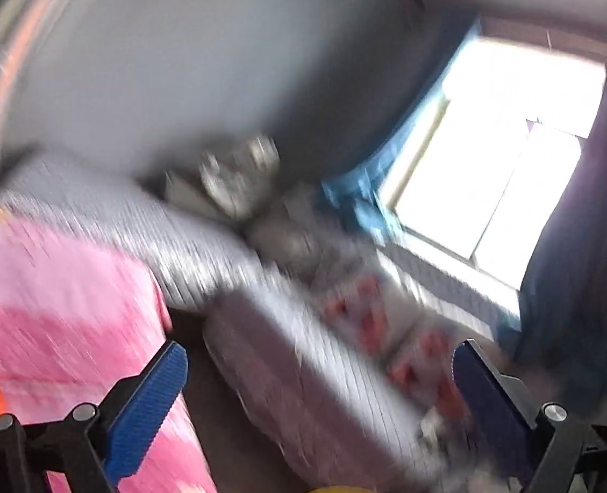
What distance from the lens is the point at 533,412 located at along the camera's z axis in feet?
0.210

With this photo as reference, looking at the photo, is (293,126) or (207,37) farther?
(293,126)

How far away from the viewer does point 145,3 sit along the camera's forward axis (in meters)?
1.318

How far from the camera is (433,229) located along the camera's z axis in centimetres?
202.2

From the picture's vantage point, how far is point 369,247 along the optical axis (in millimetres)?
1744

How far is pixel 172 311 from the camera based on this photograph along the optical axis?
46.95 inches

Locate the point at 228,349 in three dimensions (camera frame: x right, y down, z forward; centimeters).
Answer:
(-26.8, 36.6, 111.6)

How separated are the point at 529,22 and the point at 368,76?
4.774ft

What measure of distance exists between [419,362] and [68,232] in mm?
1241

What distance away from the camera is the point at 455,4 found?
2.040 metres

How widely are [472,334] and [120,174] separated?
1.991m

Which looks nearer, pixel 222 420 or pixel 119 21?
pixel 222 420

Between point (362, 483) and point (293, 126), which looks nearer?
point (362, 483)

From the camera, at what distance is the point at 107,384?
0.293 meters

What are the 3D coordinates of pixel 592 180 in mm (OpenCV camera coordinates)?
(1301, -304, 1043)

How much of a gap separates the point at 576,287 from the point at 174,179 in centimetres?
204.0

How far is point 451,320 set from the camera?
1.161 m

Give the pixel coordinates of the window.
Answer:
[499,168]
